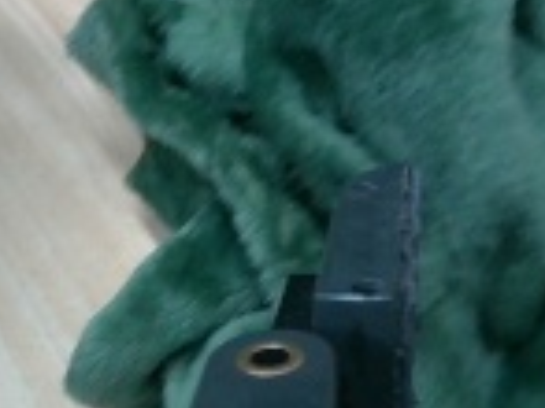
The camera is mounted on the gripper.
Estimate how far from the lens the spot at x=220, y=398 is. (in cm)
6.8cm
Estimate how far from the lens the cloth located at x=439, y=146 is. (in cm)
12.8cm
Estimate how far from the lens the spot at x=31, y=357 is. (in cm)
22.2cm
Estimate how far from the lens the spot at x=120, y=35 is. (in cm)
19.0cm
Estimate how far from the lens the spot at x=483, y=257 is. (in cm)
11.8cm
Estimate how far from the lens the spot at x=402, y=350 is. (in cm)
7.5cm
